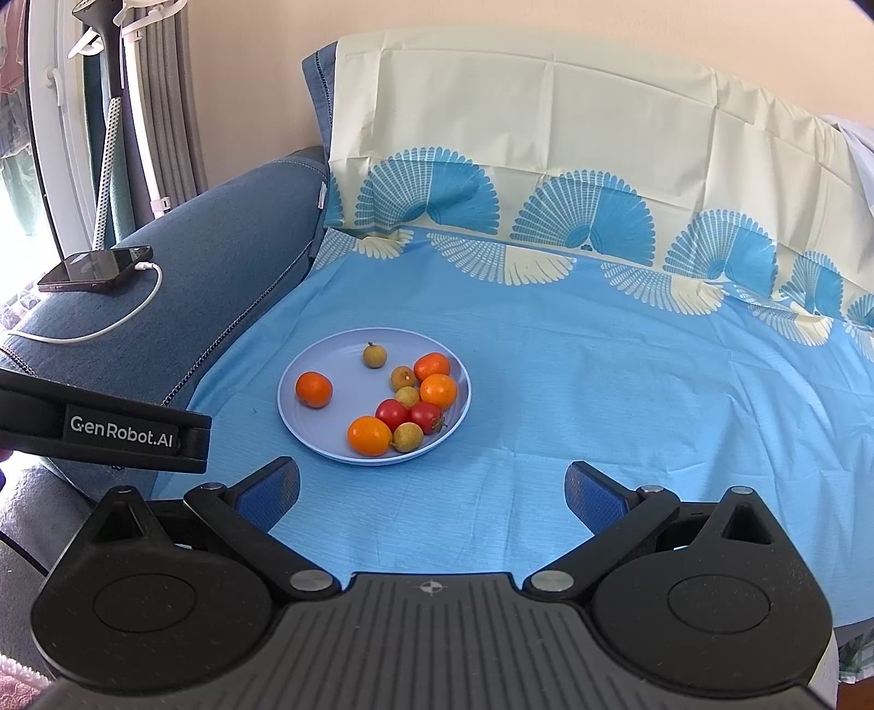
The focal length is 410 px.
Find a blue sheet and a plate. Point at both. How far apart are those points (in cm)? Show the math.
Blue sheet: at (600, 382), depth: about 44.5 cm
Plate: at (341, 364), depth: about 44.9 cm
Difference across the image: about 29.5 cm
Depth difference = 44.9 - 44.5 = 0.4 cm
Distance = sqrt(difference across the image^2 + depth difference^2) = sqrt(29.5^2 + 0.4^2) = 29.5 cm
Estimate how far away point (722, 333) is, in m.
0.517
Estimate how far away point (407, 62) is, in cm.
56.4
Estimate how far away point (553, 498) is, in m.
0.328
